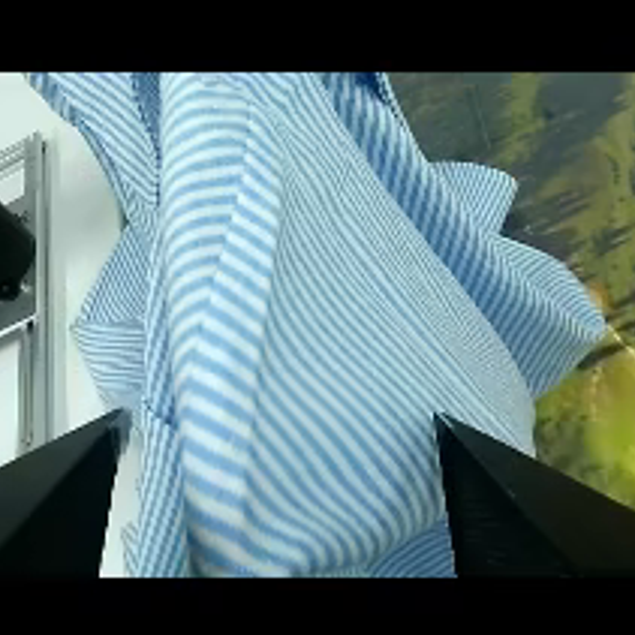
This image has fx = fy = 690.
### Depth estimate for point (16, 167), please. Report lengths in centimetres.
79.9 cm.

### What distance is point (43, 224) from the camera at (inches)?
27.6 in.

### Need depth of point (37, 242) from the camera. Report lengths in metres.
0.674 m.

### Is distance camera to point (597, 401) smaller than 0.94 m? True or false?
True.

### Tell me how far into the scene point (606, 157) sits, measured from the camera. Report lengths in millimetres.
695 mm.

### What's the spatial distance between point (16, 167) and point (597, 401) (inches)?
26.2 in.

